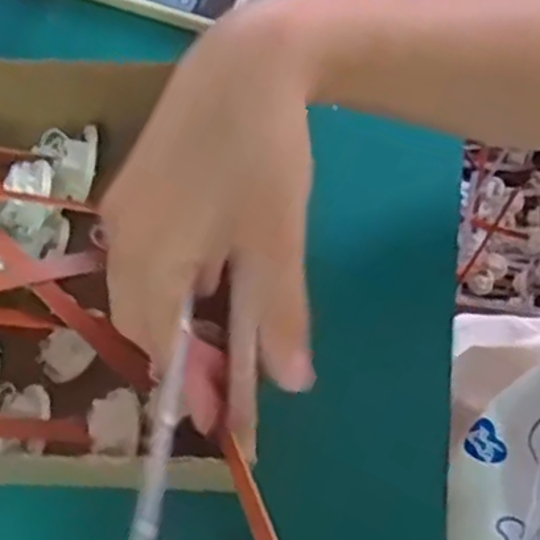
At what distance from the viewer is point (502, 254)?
1125 mm

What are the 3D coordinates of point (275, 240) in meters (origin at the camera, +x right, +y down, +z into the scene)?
(0.002, -0.010, 0.265)

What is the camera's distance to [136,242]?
0.859 feet

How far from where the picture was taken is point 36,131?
0.393m

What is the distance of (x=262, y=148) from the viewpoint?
10.18 inches

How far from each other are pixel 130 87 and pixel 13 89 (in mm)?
56

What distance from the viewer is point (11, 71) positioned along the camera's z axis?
1.171ft

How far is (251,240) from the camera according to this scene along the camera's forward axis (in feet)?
0.869

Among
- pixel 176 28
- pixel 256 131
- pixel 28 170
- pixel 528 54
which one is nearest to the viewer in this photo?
pixel 256 131

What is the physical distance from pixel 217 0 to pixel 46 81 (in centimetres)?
14.1

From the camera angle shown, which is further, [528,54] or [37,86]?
[37,86]

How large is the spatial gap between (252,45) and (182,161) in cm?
4.3

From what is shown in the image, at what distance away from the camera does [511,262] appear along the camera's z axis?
112.7 centimetres

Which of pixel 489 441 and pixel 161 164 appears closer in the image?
pixel 161 164

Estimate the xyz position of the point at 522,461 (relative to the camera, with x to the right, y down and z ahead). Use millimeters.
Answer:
(116, 88, 385)

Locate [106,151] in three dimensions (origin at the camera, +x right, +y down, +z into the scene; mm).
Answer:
(-83, -60, 401)

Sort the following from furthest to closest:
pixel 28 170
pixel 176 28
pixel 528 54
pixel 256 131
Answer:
pixel 176 28 > pixel 28 170 > pixel 528 54 > pixel 256 131

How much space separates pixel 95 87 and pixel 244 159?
0.137m

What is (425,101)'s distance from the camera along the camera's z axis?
0.299 metres

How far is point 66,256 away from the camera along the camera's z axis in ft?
1.207

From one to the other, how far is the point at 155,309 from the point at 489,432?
206mm

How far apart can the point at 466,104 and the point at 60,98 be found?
0.186 metres

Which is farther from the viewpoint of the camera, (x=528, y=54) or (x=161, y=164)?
(x=528, y=54)
